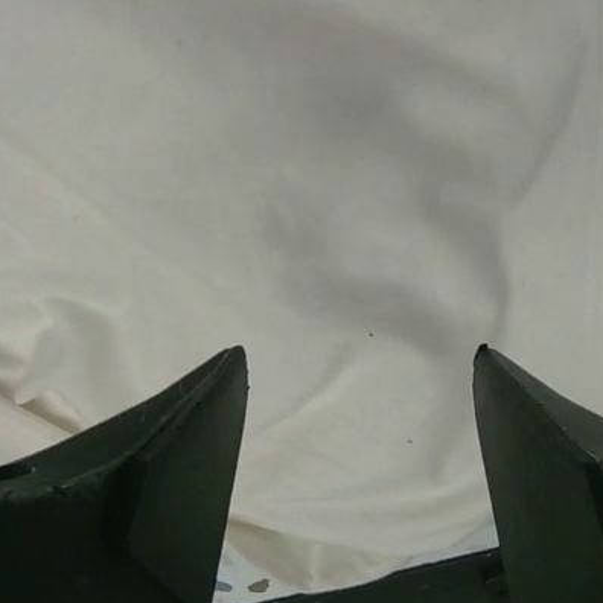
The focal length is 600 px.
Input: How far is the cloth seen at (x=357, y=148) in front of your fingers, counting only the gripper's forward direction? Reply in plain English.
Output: Around 10.3 centimetres forward.
